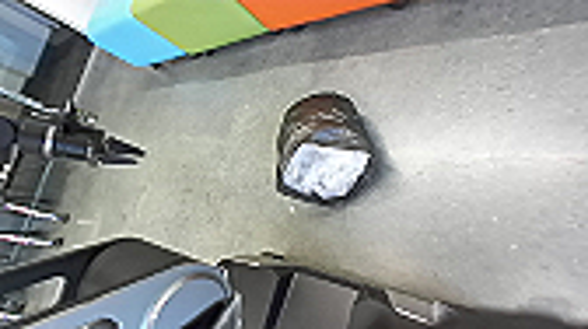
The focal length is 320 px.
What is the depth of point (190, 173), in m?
1.51
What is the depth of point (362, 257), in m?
0.90
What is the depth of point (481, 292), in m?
0.72
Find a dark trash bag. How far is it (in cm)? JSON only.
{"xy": [327, 145], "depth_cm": 82.9}
